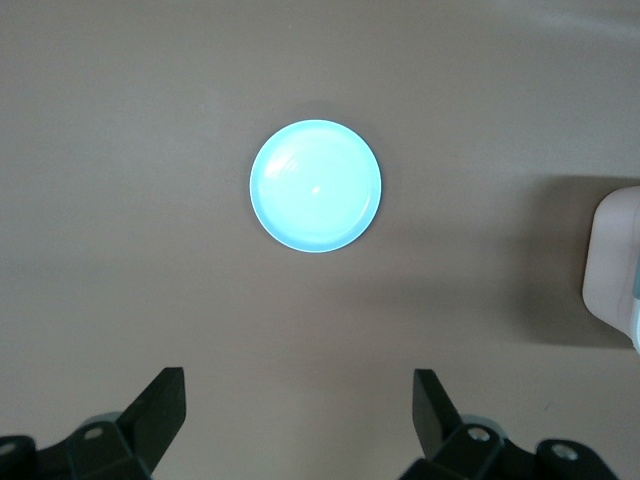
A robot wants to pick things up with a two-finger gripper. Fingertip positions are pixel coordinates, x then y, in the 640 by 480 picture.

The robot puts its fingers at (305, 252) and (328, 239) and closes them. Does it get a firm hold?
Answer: No

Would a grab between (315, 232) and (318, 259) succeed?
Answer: Yes

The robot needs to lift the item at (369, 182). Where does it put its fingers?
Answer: [[322, 178], [384, 181]]

